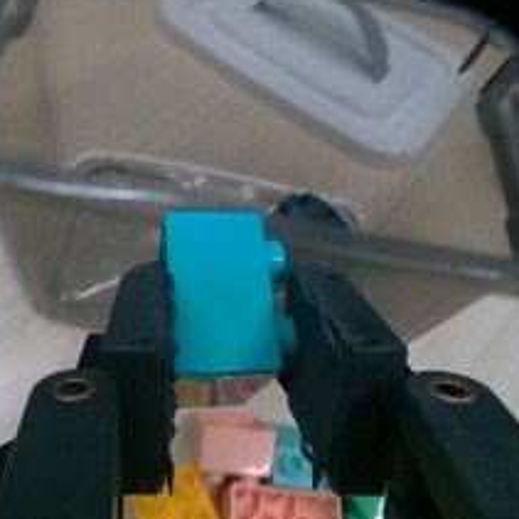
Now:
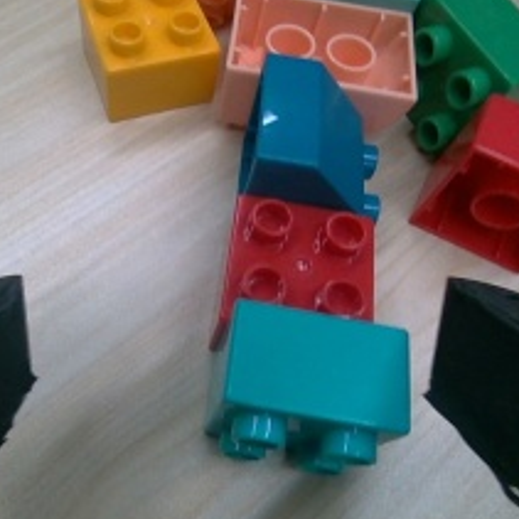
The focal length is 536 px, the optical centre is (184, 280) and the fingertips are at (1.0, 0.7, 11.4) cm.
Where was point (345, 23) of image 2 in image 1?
[299, 506]
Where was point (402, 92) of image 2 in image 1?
out of view
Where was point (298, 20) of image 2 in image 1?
[271, 506]
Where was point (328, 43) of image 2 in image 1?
out of view
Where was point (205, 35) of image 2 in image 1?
out of view
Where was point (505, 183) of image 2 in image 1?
out of view
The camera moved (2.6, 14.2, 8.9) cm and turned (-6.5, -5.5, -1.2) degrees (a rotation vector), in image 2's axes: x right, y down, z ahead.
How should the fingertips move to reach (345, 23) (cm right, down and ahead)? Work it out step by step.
Same point in image 1: (299, 506)
Lens distortion: small
Without the rotation = (299, 506) rotated by (6.5, 5.5, 1.2) degrees = (344, 445)
Parallax in y = 445 − 23 = 422 px
Pixels from centre = 445 − 280 = 165 px
Depth = (focal length × move down − pixels from centre × move ahead) ÷ parallax = (536 × 14.2 − 165 × 8.9) ÷ 422 = (7611.2 − 1468.5) ÷ 422 = 6142.7 ÷ 422 = 14.6 cm
Right of the camera = (x − centre x) × depth ÷ focal length = (345 − 184) × 14.6 ÷ 536 = 4.4 cm
Down from the camera = (y − centre y) × depth ÷ focal length = (23 − 280) × 14.6 ÷ 536 = -7.0 cm
From the fingertips = (right, down, depth) − fingertips = (4.4, -7.0, 14.6) − (1.0, 0.7, 11.4) = (3.4, -7.7, 3.2) cm
If I closed now, would that point be between the fingertips? no
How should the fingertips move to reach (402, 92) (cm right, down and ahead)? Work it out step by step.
Same point in image 1: out of view, so can't triangulate
Estimated depth ≈ 13.5 cm
Right of the camera = (x − centre x) × depth ÷ focal length = (402 − 184) × 13.5 ÷ 536 = 5.5 cm
Down from the camera = (y − centre y) × depth ÷ focal length = (92 − 280) × 13.5 ÷ 536 = -4.7 cm
From the fingertips = (right, down, depth) − fingertips = (5.5, -4.7, 13.5) − (1.0, 0.7, 11.4) = (4.5, -5.4, 2.1) cm
If I closed now, would that point be between the fingertips? no
